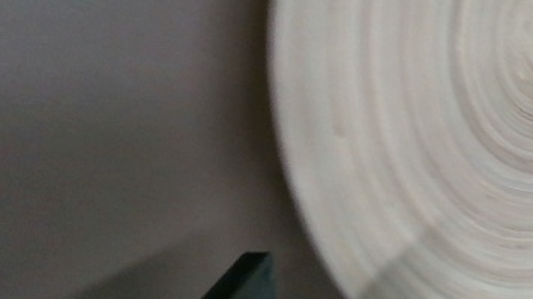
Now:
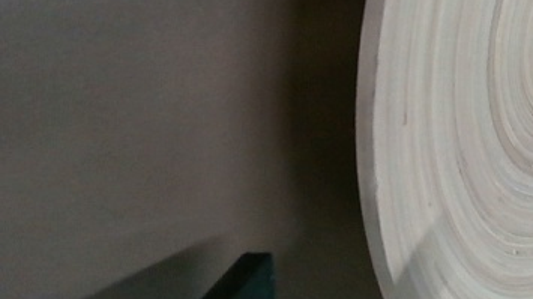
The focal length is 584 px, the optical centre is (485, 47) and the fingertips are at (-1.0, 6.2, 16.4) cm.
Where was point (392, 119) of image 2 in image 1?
[318, 133]
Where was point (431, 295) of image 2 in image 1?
[409, 295]
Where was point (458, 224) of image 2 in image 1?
[434, 222]
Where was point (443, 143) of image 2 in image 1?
[403, 149]
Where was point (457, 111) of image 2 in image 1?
[419, 119]
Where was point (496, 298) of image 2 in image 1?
[491, 289]
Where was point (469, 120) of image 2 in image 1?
[436, 127]
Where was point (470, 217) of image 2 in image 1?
[451, 215]
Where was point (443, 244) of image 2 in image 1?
[415, 242]
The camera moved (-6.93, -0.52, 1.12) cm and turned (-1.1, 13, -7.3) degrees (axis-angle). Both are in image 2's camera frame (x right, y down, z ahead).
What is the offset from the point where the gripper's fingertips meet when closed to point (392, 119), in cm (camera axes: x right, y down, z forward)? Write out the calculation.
Same point in image 1: (318, 133)
Lens distortion: small
Corrected for the turn = (318, 133) rotated by (1.1, -13, 7.3) degrees = (153, 97)
Parallax in x = 153 - 392 = -239 px
Pixels from centre = 153 - 485 = -332 px
Depth = (focal length * move right - pixels from centre * move ahead) / parallax = (584 * (-6.93) - (-332) * 1.12) / (-239) = (-4047.12 - (-371.84)) / (-239) = -3675.28 / (-239) = 15.4 cm
Right of the camera = (x - centre x) * depth / focal length = (392 - 485) * 15.4 / 584 = -2.5 cm
Down from the camera = (y - centre y) * depth / focal length = (119 - 47) * 15.4 / 584 = 1.9 cm
From the fingertips = (right, down, depth) - fingertips = (-2.5, 1.9, 15.4) - (-1.0, 6.2, 16.4) = (-1.5, -4.3, -1.0) cm
Between the fingers? no
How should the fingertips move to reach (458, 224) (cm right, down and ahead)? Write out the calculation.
Same point in image 1: (434, 222)
Lens distortion: small
Corrected for the turn = (434, 222) rotated by (1.1, -13, 7.3) degrees = (274, 202)
Parallax in x = 274 - 458 = -184 px
Pixels from centre = 274 - 485 = -211 px
Depth = (focal length * move right - pixels from centre * move ahead) / parallax = (584 * (-6.93) - (-211) * 1.12) / (-184) = (-4047.12 - (-236.32)) / (-184) = -3810.8 / (-184) = 20.7 cm
Right of the camera = (x - centre x) * depth / focal length = (458 - 485) * 20.7 / 584 = -1.0 cm
Down from the camera = (y - centre y) * depth / focal length = (224 - 47) * 20.7 / 584 = 6.3 cm
From the fingertips = (right, down, depth) - fingertips = (-1.0, 6.3, 20.7) - (-1.0, 6.2, 16.4) = (0.0, 0.1, 4.3) cm
Between the fingers? no
